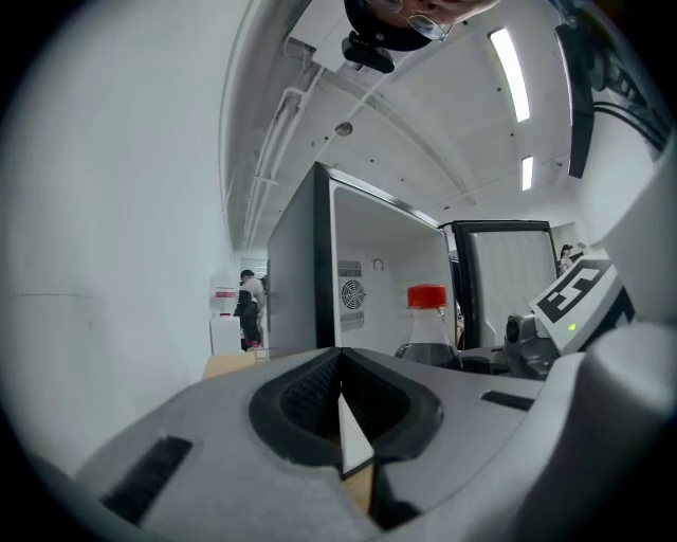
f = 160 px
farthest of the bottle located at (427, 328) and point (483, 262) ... Point (483, 262).
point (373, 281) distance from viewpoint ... 0.485 meters.
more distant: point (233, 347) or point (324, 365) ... Point (233, 347).
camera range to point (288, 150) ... 1.793 meters.
